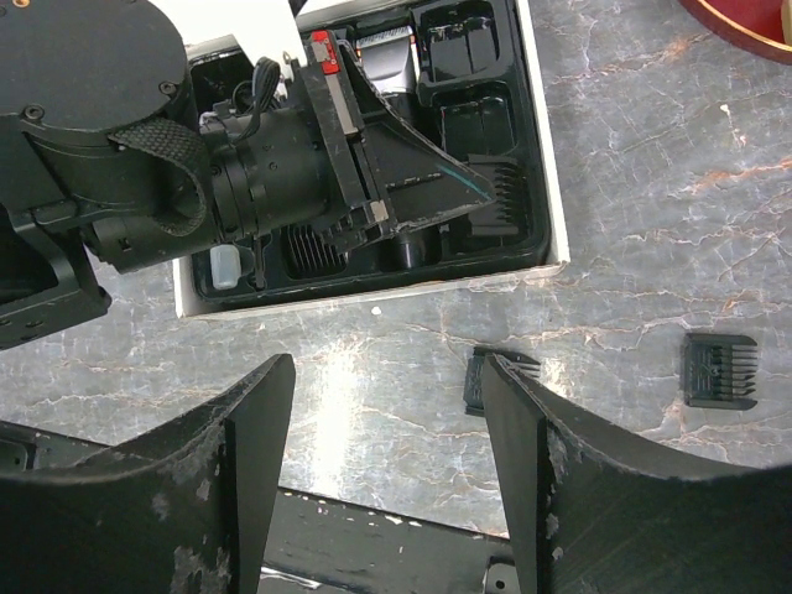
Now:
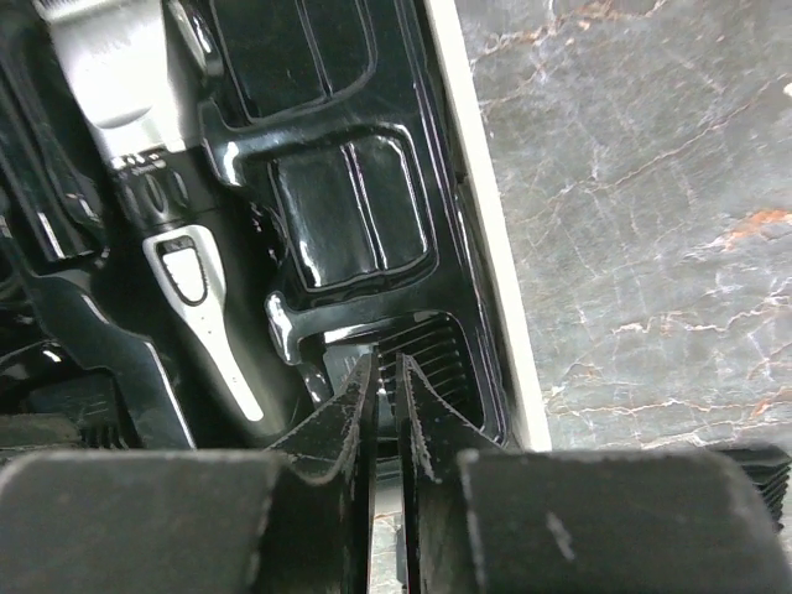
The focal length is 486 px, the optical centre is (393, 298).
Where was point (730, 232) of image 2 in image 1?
[695, 183]
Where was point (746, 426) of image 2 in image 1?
[720, 316]
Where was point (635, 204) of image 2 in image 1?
[634, 163]
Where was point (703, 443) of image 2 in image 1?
[689, 326]
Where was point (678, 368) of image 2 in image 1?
[668, 268]
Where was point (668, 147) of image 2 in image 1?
[653, 134]
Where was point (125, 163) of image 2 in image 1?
[382, 93]
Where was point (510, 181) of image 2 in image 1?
[561, 146]
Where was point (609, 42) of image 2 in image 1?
[618, 81]
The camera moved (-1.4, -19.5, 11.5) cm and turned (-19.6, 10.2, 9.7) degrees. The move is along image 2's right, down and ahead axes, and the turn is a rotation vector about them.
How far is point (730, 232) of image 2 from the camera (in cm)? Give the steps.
Same point in image 1: (695, 183)
Lens distortion: small
Corrected for the turn = (695, 183) rotated by (19.6, -10.2, -9.7) degrees = (585, -44)
Shift in y = -44 − 232 = -276 px
Pixels from centre = -44 − 298 = -342 px
Depth = (focal length × move down − pixels from centre × move ahead) / shift = (486 × (-19.5) − (-342) × 11.5) / (-276) = (-9477 − (-3933)) / (-276) = -5544 / (-276) = 20.1 cm
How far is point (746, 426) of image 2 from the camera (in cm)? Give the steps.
Same point in image 1: (720, 316)
Lens distortion: small
Corrected for the turn = (720, 316) rotated by (19.6, -10.2, -9.7) degrees = (607, 104)
Shift in y = 104 − 426 = -322 px
Pixels from centre = 104 − 298 = -194 px
Depth = (focal length × move down − pixels from centre × move ahead) / shift = (486 × (-19.5) − (-194) × 11.5) / (-322) = (-9477 − (-2231)) / (-322) = -7246 / (-322) = 22.5 cm
